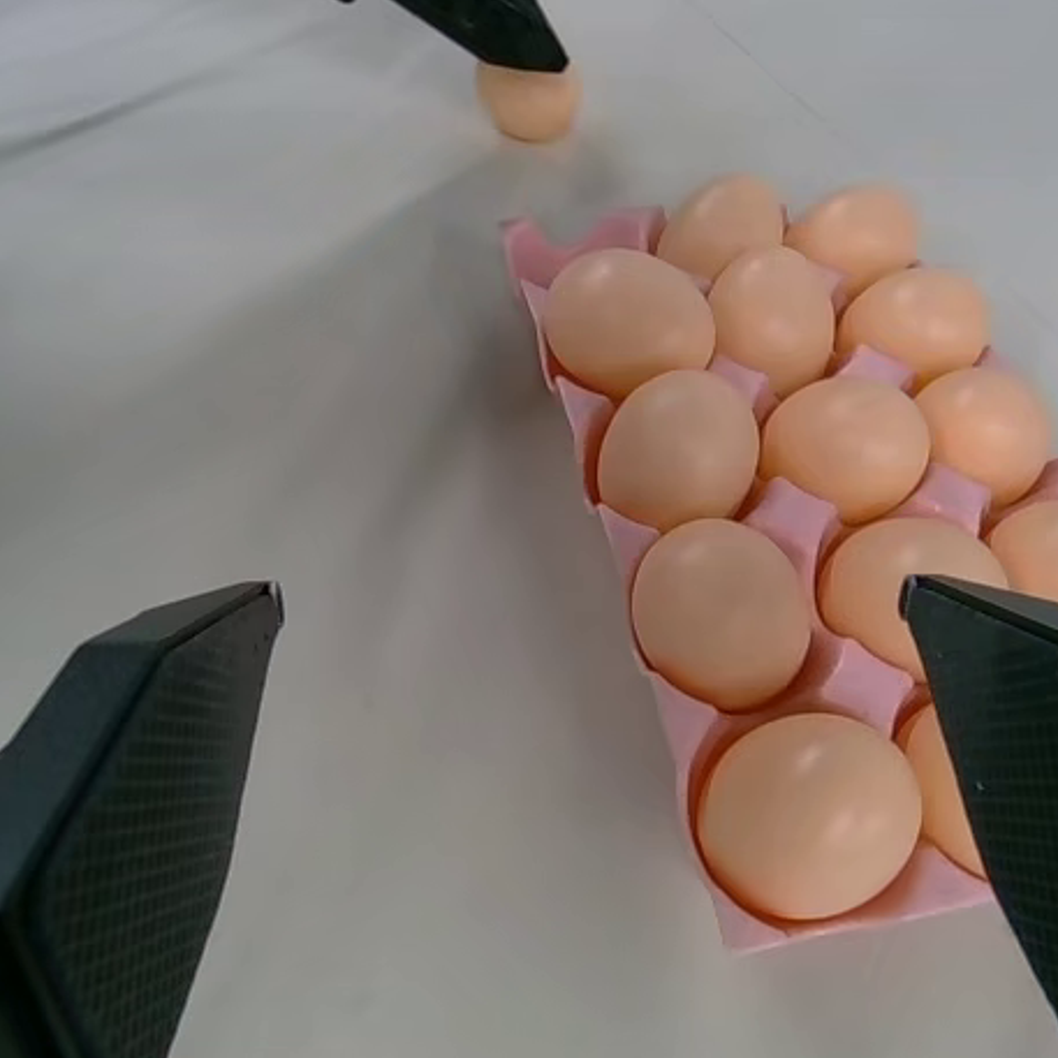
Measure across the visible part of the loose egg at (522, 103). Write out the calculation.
Real span: about 4.0 cm
Edge pixels: (481, 102), (579, 105)
Span in pixels = sqrt((579 - 481)^2 + (105 - 102)^2) = 98 px
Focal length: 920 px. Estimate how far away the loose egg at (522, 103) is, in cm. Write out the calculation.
Depth = focal length * real span / span in pixels = 920 * 4.0 / 98 = 37.6 cm
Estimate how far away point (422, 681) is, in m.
0.228
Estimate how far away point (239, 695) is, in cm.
9.0
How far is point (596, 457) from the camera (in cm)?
24.5
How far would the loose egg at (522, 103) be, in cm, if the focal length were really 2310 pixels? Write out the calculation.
Depth = focal length * real span / span in pixels = 2310 * 4.0 / 98 = 94.3 cm
